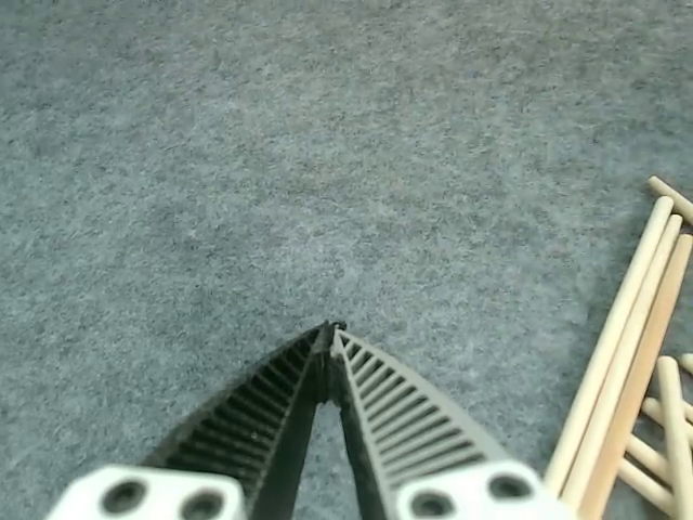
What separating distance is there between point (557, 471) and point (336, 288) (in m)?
0.097

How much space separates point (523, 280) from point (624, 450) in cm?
6.4

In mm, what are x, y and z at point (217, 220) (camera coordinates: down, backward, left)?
(-18, -223, 60)

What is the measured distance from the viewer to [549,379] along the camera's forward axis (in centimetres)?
16.3

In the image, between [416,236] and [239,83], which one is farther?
[239,83]

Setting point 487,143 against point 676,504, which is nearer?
point 676,504

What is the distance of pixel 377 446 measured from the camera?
0.089 metres

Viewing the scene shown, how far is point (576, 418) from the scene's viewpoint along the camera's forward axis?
0.494 feet

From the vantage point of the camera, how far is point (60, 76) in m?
0.304

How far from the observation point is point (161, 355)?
0.194 m

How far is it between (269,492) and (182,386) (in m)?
0.112

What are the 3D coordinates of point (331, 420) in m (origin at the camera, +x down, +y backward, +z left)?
(0.056, -0.169, 0.006)

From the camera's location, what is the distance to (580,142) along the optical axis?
0.208m

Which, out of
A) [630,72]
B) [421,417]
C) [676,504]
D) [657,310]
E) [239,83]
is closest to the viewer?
[421,417]

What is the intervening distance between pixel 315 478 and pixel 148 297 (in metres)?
0.105

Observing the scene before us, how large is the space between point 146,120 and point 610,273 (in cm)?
23.7

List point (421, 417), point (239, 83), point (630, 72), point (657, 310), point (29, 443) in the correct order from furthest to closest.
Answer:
point (239, 83) → point (630, 72) → point (29, 443) → point (657, 310) → point (421, 417)

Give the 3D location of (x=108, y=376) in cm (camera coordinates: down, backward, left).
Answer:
(4.6, -19.3, 9.4)

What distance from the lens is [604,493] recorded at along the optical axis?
138mm

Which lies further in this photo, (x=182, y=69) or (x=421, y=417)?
(x=182, y=69)

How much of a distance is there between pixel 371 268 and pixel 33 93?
9.88 inches

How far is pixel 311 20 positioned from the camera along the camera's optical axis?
0.285 meters

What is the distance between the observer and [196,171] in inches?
9.48
